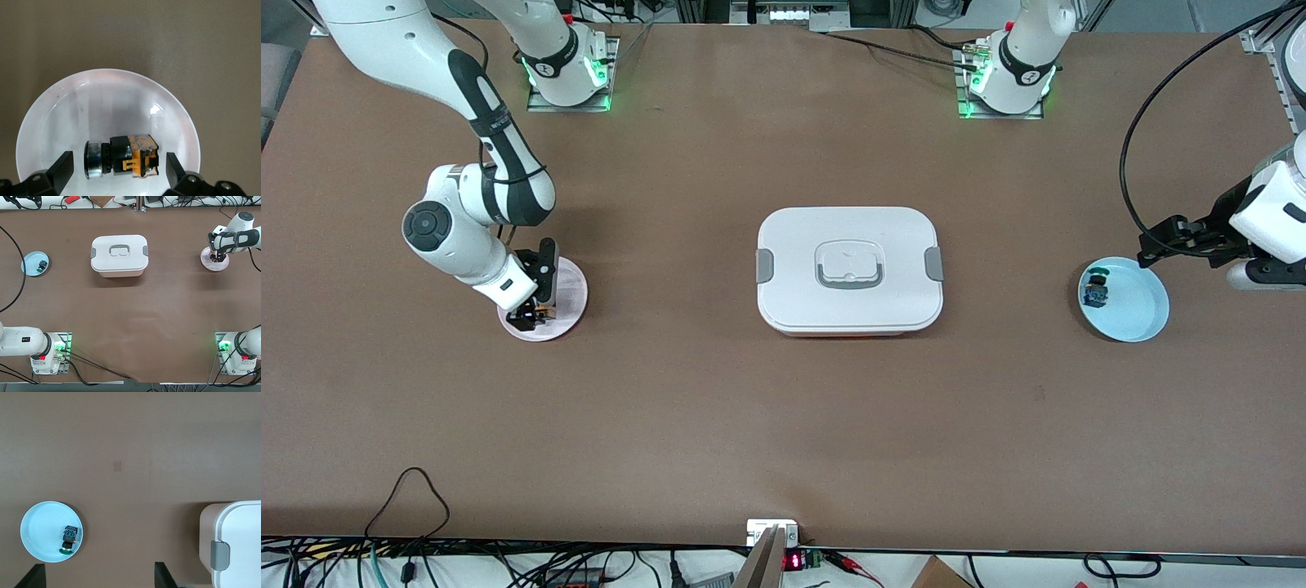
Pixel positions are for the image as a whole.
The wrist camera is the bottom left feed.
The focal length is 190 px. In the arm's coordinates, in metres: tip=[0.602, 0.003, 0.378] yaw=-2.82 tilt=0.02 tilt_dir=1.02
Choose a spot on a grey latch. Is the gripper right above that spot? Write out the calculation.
Grey latch: pixel (219, 555)
Going straight down, the gripper lands at: (111, 504)
Error right in the picture ~ 0.237 m
Error up in the picture ~ -0.095 m
Picture right, in the arm's axes = (cos(yaw), sin(yaw)) = (cos(-2.82), sin(-2.82)) = (-0.949, -0.316)
Picture up, in the arm's axes = (-sin(yaw), cos(yaw)) = (0.316, -0.949)
Move = error right * picture right + error up * picture up = 0.237 * (-0.949, -0.316) + (-0.095) * (0.316, -0.949) = (-0.255, 0.015) m
Goal = tip + move = (0.602, 0.003) + (-0.255, 0.015) = (0.347, 0.018) m
Length of the move = sqrt((-0.255)**2 + 0.015**2) = 0.255 m
Lined up (within 0.02 m)? 0.255 >= 0.02, so no
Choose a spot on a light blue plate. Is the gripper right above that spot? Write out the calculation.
Light blue plate: pixel (37, 532)
Going straight down, the gripper lands at: (111, 504)
Error right in the picture ~ -0.225 m
Error up in the picture ~ -0.082 m
Picture right, in the arm's axes = (cos(yaw), sin(yaw)) = (cos(-2.82), sin(-2.82)) = (-0.949, -0.316)
Picture up, in the arm's axes = (-sin(yaw), cos(yaw)) = (0.316, -0.949)
Move = error right * picture right + error up * picture up = -0.225 * (-0.949, -0.316) + (-0.082) * (0.316, -0.949) = (0.188, 0.149) m
Goal = tip + move = (0.602, 0.003) + (0.188, 0.149) = (0.790, 0.152) m
Length of the move = sqrt(0.188**2 + 0.149**2) = 0.240 m
Lined up (within 0.02 m)? 0.240 >= 0.02, so no
